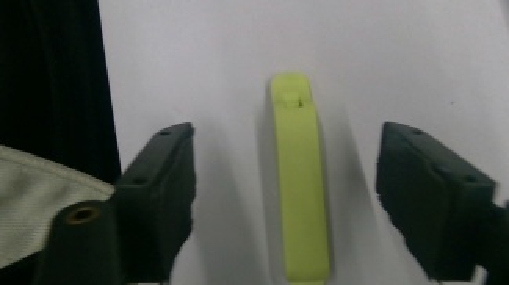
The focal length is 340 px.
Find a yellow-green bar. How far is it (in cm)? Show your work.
Location: (295, 113)
Edges: (279, 181), (321, 178)
Size in the image = √((321 - 279)² + (181 - 178)²) = 42 px
Real size ≈ 1.3 cm
Distance from the camera = focal length × real size / size in the image = 340 × 1.3 / 42 = 10.5 cm
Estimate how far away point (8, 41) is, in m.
0.143
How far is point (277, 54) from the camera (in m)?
0.119
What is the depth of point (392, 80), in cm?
11.8
